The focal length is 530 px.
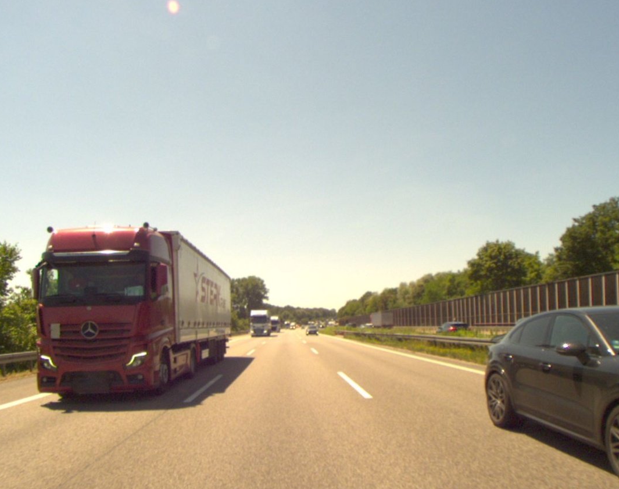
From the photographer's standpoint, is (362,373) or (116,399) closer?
(116,399)

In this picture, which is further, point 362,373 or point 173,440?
point 362,373

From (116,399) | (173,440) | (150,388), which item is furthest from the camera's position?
(116,399)

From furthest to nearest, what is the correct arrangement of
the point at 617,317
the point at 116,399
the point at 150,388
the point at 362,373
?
the point at 617,317, the point at 362,373, the point at 116,399, the point at 150,388

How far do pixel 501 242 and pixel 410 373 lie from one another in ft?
224

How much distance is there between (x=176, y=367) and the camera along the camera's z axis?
42.8 feet

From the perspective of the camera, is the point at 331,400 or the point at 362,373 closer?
the point at 331,400

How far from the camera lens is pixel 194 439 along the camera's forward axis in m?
7.37

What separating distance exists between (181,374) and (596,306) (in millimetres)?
45143

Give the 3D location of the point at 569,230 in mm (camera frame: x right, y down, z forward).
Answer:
(24256, -880, 51918)

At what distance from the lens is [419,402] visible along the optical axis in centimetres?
1059

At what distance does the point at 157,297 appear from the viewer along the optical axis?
1119 cm

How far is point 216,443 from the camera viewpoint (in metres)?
7.16

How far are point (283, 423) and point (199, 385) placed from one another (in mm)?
6405

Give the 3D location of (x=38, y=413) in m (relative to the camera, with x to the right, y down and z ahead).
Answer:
(-5.53, 3.44, 10.06)

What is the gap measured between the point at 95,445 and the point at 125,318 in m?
3.86

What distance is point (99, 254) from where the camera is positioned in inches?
435

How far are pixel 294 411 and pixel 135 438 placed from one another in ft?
10.6

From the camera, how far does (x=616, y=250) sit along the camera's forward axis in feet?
157

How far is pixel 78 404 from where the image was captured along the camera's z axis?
11241 mm

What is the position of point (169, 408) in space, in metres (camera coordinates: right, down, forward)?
(-2.91, 3.37, 10.30)

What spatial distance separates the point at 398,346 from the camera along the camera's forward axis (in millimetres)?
33090

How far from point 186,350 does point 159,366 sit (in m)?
3.84
